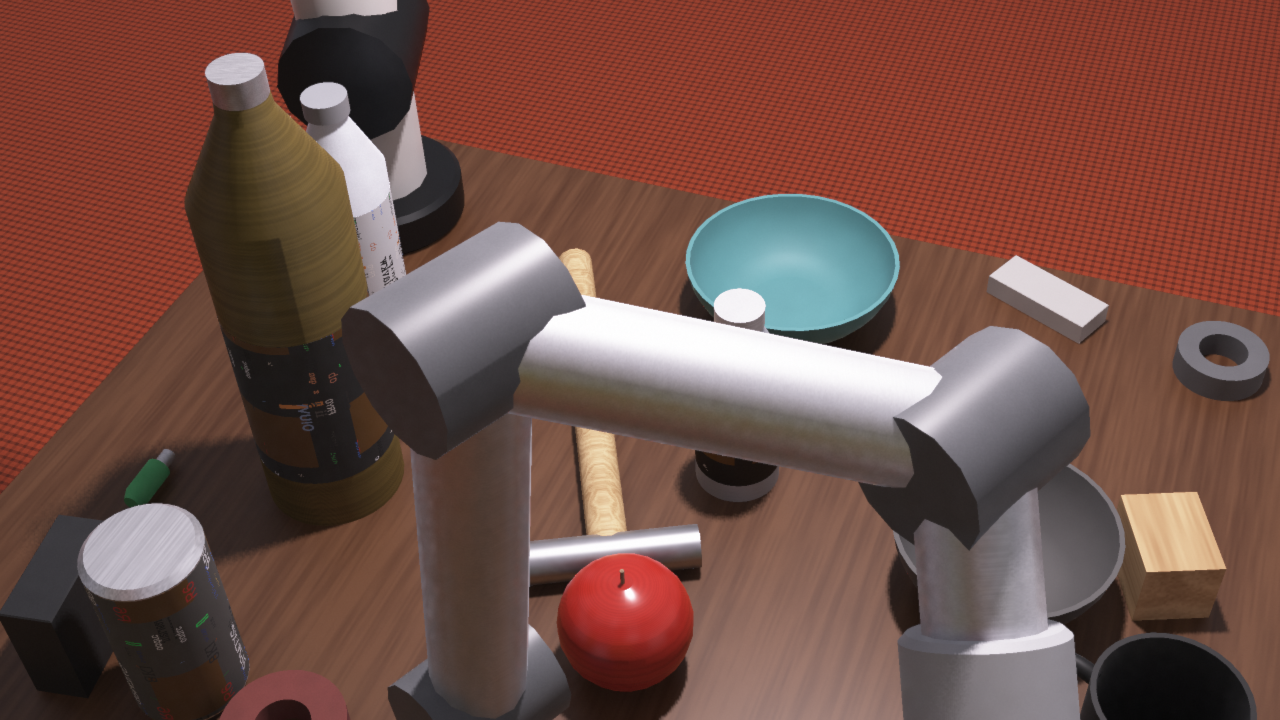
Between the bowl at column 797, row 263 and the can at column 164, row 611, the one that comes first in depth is the can.
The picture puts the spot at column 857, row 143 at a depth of 101.3 inches.
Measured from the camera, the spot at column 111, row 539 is 32.0 inches away.
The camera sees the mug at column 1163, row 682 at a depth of 32.1 inches.
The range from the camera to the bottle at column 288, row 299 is 33.3 inches.
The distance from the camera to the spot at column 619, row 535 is 36.5 inches.
